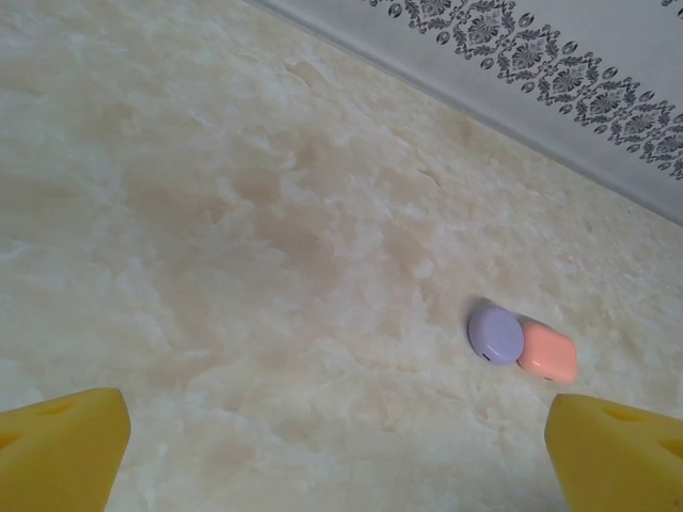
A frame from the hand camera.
Operator: Please report the distance between the lens and the point at (650, 307). In millimeters, please. Digits only.
Robot: 481
Operator: Checking: how far is the point at (160, 184) from the point at (487, 368), in millimeters? Digits only.
Robot: 291
Operator: The point at (487, 368) — depth, in millimeters? Digits only.
Robot: 346
Operator: Is the distance from the camera to the point at (338, 468) greater than the distance to the point at (286, 242)? Answer yes or no.
Robot: No.
Operator: how far away is the point at (91, 54) from the camera in this shot
In millimeters, please. Digits only.
Robot: 311
Operator: So how far is the point at (91, 54) from the point at (286, 242), in millimeters? Digits only.
Robot: 203
